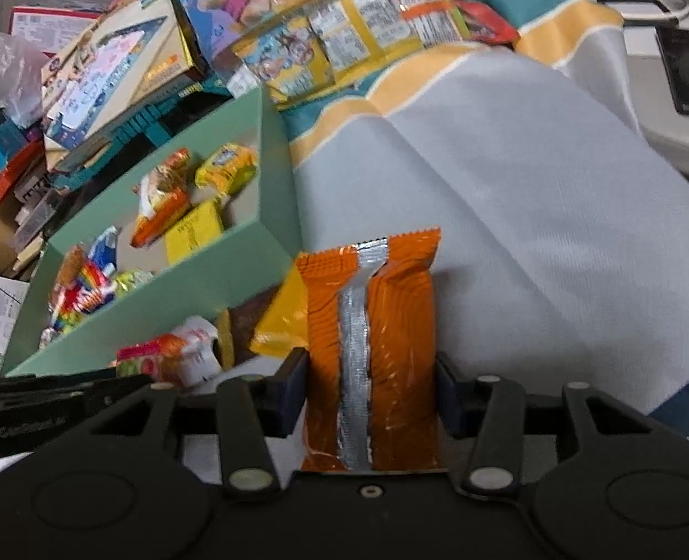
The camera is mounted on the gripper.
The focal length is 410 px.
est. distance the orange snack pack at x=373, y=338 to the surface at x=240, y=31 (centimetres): 42.8
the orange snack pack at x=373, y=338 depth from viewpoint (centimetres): 12.8
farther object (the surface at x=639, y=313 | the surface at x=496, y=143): surface at x=496, y=143
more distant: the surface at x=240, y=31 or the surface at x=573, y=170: surface at x=240, y=31
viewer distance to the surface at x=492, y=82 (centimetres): 30.6
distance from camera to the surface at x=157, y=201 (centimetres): 37.2
